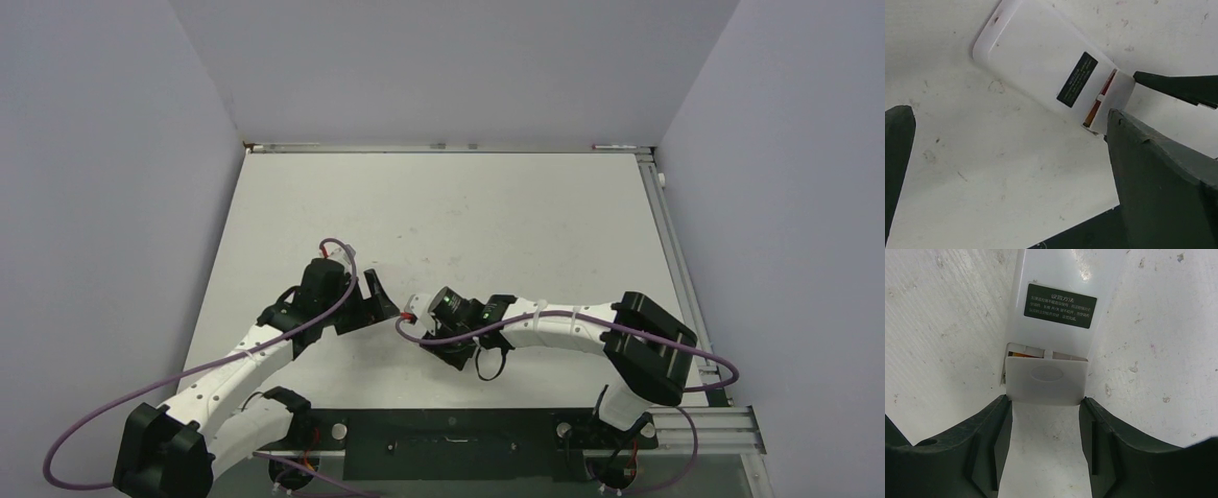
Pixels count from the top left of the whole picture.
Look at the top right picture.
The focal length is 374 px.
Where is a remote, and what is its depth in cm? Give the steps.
Pixel: (1039, 53)
Opposite edges: (1031, 100), (1077, 29)
Size in the image = √((1077 - 1031)² + (100 - 29)²) = 85 px
Physical size ≈ 5.4 cm
Depth = focal length × physical size / size in the image = 374 × 5.4 / 85 = 23.8 cm
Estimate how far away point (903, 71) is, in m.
0.202
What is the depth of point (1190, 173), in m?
0.081
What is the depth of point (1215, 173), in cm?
8.1
